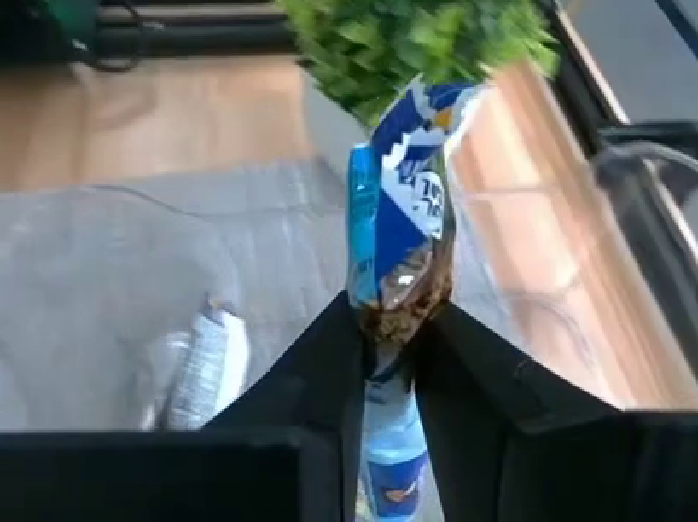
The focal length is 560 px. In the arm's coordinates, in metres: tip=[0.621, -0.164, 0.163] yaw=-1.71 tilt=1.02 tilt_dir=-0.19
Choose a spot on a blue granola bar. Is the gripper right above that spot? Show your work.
Blue granola bar: pixel (401, 224)
Where the gripper would land: (383, 310)
Error right in the image ≈ -0.002 m
Error up in the image ≈ -0.001 m
Image right, in the arm's axes = (cos(yaw), sin(yaw)) = (cos(-1.71), sin(-1.71)) = (-0.139, -0.990)
Image up, in the arm's axes = (-sin(yaw), cos(yaw)) = (0.990, -0.139)
Move = error right × image right + error up × image up = -0.002 × (-0.139, -0.990) + (-0.001) × (0.990, -0.139) = (-0.001, 0.002) m
Target = tip + move = (0.621, -0.164) + (-0.001, 0.002) = (0.620, -0.162) m
Distance to move = √((-0.001)² + 0.002²) = 0.002 m
Lined up (within 0.02 m)? 0.002 < 0.02, so yes
